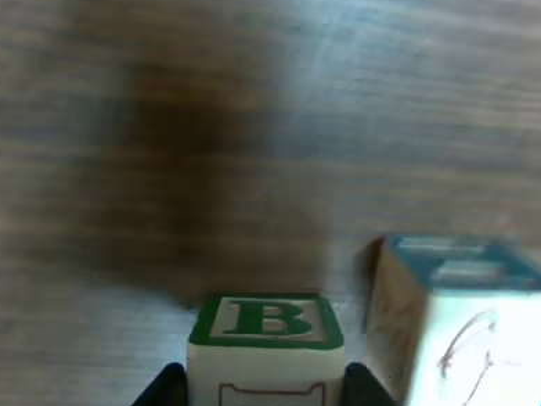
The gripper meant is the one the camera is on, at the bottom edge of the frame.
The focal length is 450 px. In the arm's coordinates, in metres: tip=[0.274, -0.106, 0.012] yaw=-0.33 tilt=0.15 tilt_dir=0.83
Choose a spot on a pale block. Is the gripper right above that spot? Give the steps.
Pale block: pixel (266, 381)
Spot straight below the gripper: (253, 388)
Error right in the picture ≈ 0.001 m
Error up in the picture ≈ 0.010 m
Picture right, in the arm's axes = (cos(yaw), sin(yaw)) = (cos(-0.33), sin(-0.33)) = (0.946, -0.324)
Picture up, in the arm's axes = (-sin(yaw), cos(yaw)) = (0.324, 0.946)
Move = error right × picture right + error up × picture up = 0.001 × (0.946, -0.324) + 0.010 × (0.324, 0.946) = (0.004, 0.009) m
New position = tip + move = (0.274, -0.106) + (0.004, 0.009) = (0.278, -0.097) m
Length of the move = √(0.004² + 0.009²) = 0.010 m
Lined up (within 0.02 m)? 0.010 < 0.02, so yes
